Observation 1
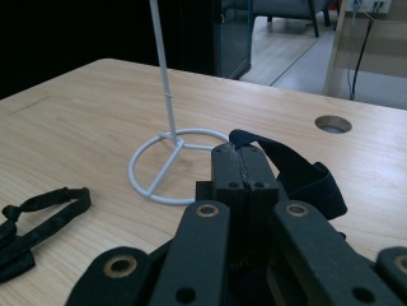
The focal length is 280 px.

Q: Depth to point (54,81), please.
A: Its depth is about 22.7 in.
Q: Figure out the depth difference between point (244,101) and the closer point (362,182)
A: Around 6.4 in deeper.
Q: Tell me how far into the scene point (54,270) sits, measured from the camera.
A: Maybe 9.2 in.
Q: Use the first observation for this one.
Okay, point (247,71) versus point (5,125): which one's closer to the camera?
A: Point (5,125), it seems.
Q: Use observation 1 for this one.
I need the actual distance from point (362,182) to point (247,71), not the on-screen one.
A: 75.7 in or so.
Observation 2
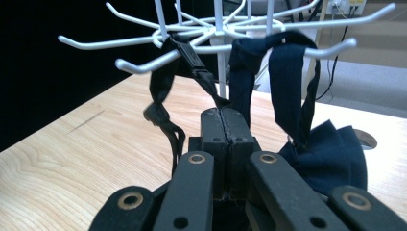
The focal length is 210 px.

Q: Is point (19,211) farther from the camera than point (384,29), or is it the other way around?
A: Point (384,29) lies farther out.
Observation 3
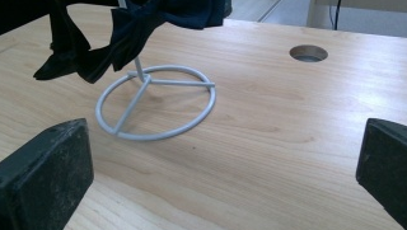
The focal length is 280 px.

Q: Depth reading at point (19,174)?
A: Approximately 2.4 in.
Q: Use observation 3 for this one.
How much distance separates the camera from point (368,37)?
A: The camera is 15.6 in from point (368,37).
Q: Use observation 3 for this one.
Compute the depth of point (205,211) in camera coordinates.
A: About 8.2 in.
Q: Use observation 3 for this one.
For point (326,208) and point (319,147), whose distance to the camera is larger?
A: Point (319,147).
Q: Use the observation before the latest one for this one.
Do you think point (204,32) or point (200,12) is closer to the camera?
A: It looks like point (204,32) is nearer.
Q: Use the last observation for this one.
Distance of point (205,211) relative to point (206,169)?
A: Roughly 1.6 in in a straight line.
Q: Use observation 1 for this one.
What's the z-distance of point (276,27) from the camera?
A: Its depth is about 129.8 in.
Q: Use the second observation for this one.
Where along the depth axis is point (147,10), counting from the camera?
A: 50.0 in, roughly.
